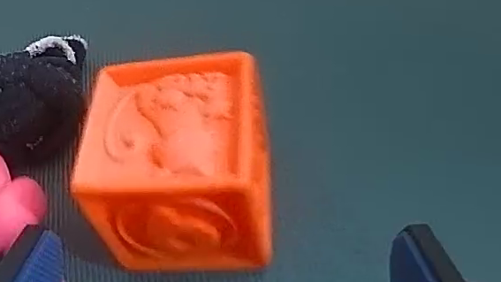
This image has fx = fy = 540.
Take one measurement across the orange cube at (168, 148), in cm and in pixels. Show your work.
True size ≈ 7.1 cm
Edges: (166, 59), (173, 271)
Apparent size = sqrt((173 - 166)^2 + (271 - 59)^2) = 212 px
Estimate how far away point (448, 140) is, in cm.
19.7
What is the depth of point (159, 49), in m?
0.263
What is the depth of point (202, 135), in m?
0.153
